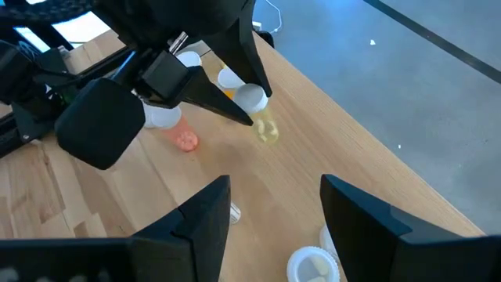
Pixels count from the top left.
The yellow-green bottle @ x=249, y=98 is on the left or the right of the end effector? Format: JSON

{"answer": "left"}

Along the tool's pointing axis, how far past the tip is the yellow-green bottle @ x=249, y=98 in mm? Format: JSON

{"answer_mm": 109}

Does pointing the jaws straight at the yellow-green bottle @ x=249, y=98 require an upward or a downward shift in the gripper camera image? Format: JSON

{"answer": "up"}

